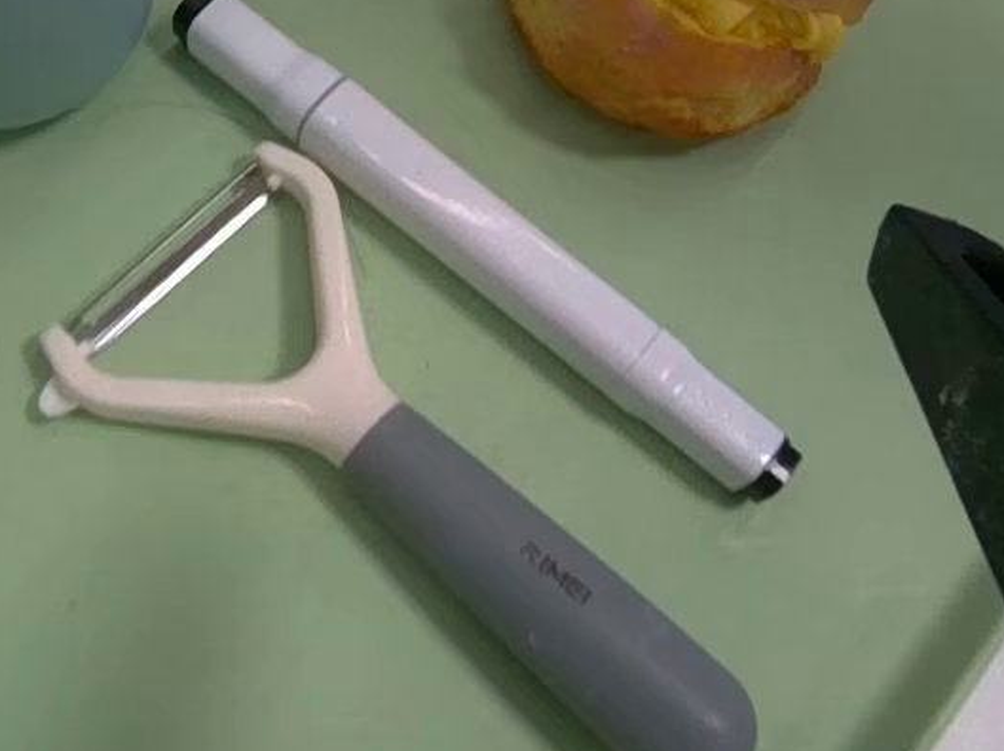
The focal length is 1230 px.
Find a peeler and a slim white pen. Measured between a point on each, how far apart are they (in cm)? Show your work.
Peeler: pixel (621, 666), depth: about 20.5 cm
Slim white pen: pixel (317, 107), depth: about 24.8 cm
Gap across the image: about 11.2 cm
Depth gap = 24.8 - 20.5 = 4.3 cm
Total distance = sqrt(gap across the image^2 + depth gap^2) = sqrt(11.2^2 + 4.3^2) = 12.0 cm
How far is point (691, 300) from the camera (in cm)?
25.6
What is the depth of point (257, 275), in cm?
24.7
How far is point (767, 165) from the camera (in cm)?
27.1
